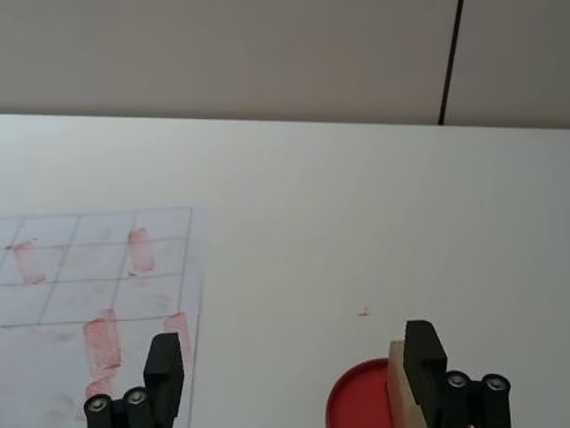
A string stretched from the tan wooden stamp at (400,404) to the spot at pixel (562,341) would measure 11.8 centimeters.
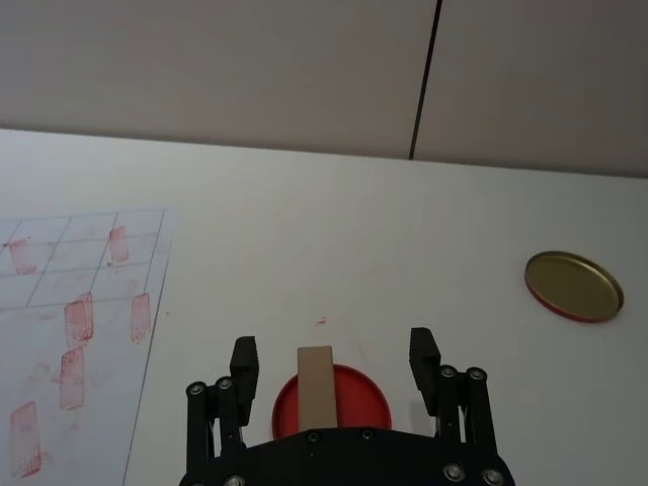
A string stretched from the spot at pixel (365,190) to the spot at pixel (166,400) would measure 22.3 centimeters.
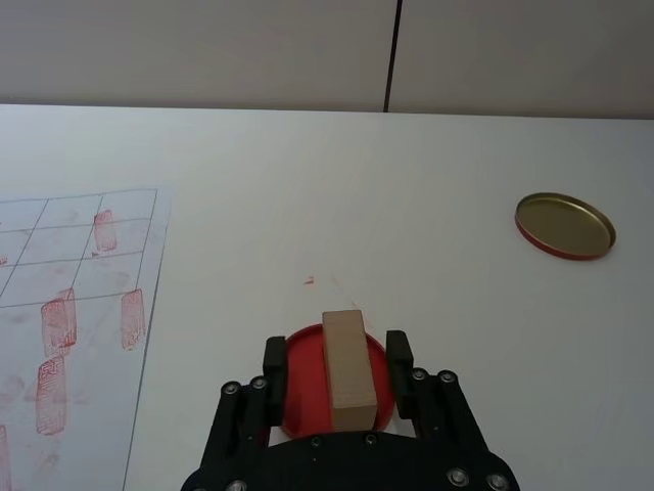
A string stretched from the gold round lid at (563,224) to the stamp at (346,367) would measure 20.8 centimeters.
